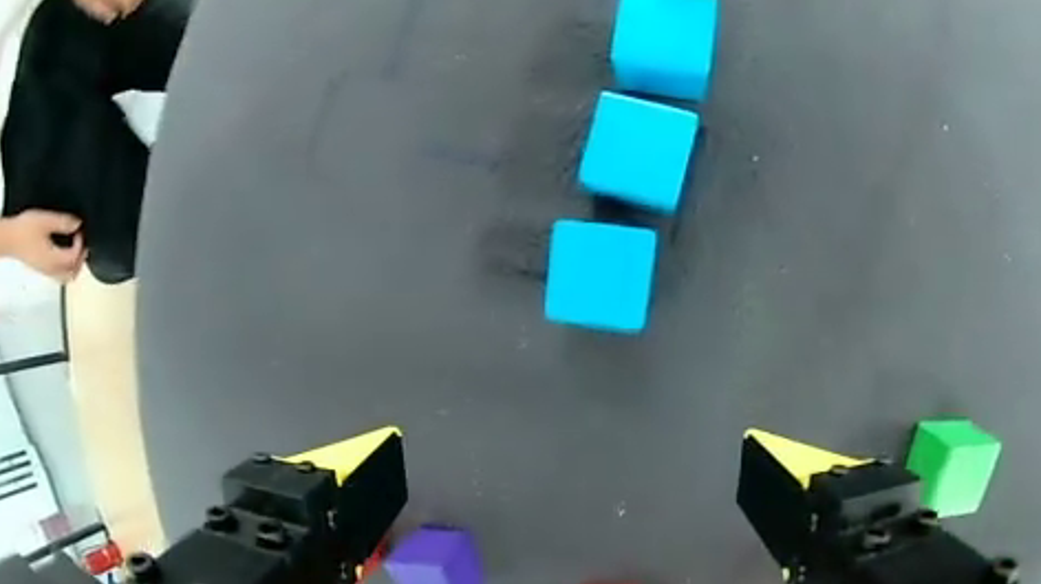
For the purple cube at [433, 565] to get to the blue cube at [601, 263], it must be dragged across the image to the right.
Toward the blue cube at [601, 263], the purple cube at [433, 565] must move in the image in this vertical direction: up.
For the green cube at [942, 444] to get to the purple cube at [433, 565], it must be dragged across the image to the left.
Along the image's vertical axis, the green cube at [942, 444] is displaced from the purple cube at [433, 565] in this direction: up.
